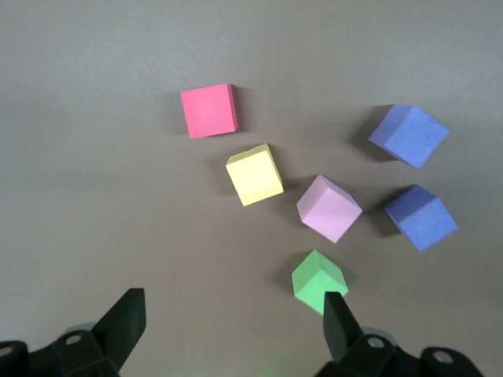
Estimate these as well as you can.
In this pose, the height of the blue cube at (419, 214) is 6.1 cm.
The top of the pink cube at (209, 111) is 6.1 cm above the work surface.
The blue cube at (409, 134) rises 6.1 cm from the work surface.
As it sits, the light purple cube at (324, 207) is 6.4 cm tall.
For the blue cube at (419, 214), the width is 6.6 cm.
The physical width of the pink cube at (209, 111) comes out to 6.3 cm.
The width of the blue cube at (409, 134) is 7.8 cm.
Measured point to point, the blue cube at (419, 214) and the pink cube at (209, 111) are 31.8 cm apart.
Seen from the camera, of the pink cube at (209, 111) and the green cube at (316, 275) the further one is the green cube.
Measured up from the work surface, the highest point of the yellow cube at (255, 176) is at 6.0 cm.
